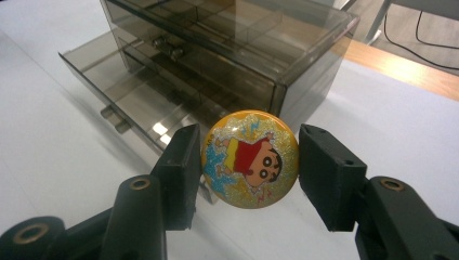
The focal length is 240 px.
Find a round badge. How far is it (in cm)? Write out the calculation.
Position in the image: (249, 156)
Edges: (250, 111), (250, 208)
Size in pixels = 208 - 111 = 97 px
Real size ≈ 3.7 cm
Distance = focal length × real size / size in pixels = 240 × 3.7 / 97 = 9.2 cm
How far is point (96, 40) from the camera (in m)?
0.262
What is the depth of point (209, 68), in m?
0.192
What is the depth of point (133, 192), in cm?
6.2
